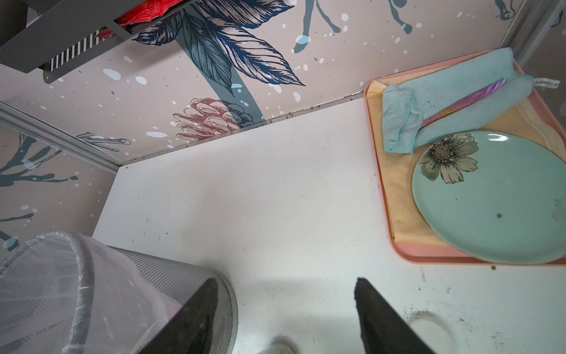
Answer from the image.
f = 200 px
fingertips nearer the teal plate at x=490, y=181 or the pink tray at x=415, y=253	pink tray
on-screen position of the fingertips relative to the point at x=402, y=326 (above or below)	above
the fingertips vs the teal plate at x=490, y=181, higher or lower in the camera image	lower
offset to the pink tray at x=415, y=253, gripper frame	20.8 cm to the right, 15.8 cm down, 17.0 cm forward
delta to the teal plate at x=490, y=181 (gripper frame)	32.3 cm to the right, 6.0 cm down, 21.6 cm forward
